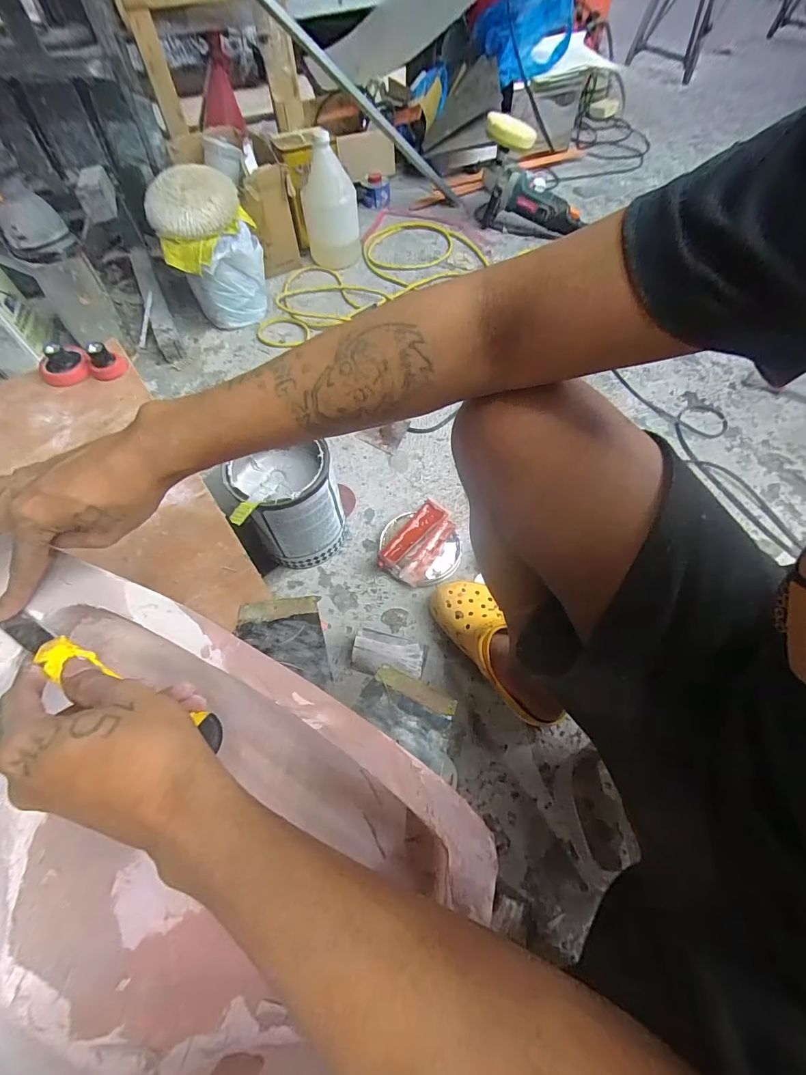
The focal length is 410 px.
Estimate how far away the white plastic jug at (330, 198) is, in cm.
114.0
